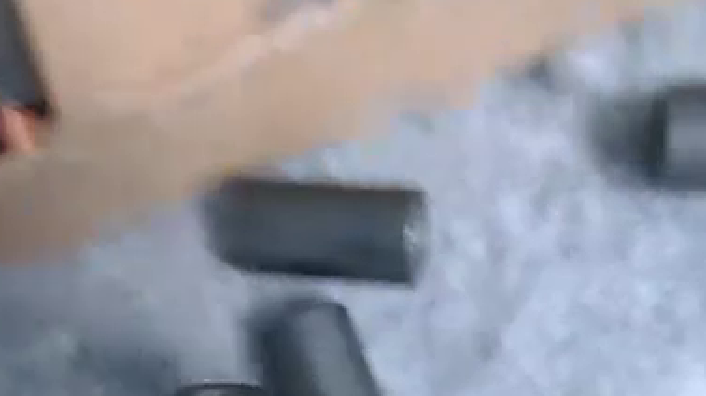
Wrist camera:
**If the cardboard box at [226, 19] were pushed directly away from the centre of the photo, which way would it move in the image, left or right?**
left

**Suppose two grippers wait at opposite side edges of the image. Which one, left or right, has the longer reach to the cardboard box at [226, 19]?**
right

